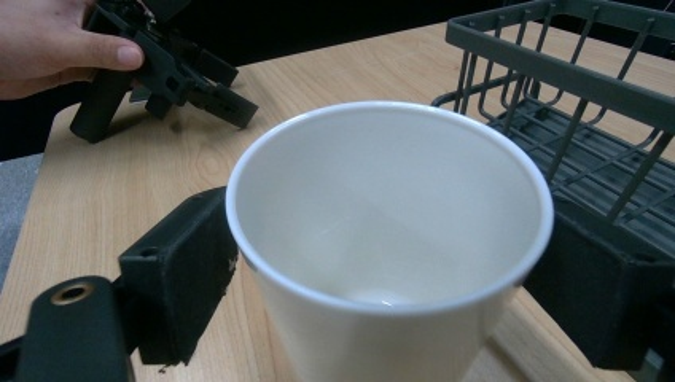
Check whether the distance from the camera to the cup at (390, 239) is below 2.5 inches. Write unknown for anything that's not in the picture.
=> No.
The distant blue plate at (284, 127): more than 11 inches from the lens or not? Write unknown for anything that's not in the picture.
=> unknown
